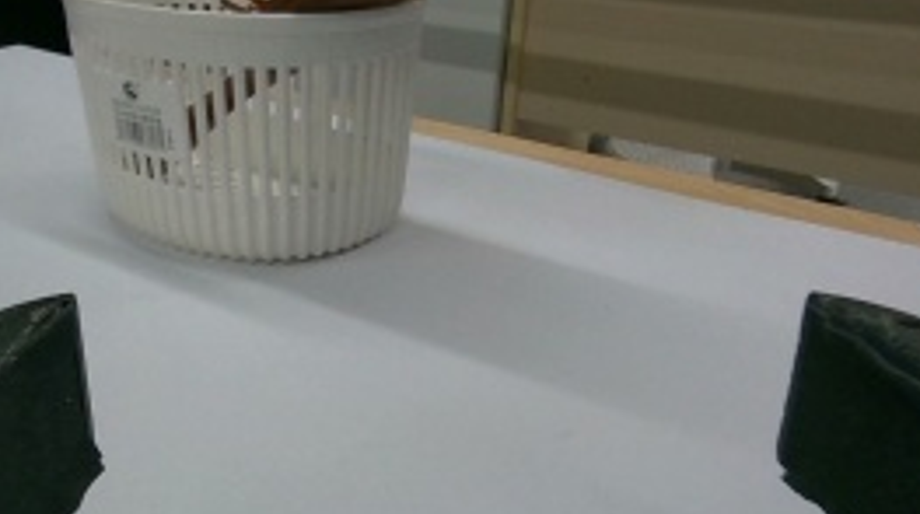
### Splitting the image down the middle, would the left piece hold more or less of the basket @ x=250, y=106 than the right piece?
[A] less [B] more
B

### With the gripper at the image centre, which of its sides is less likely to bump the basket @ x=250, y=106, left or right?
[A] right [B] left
A

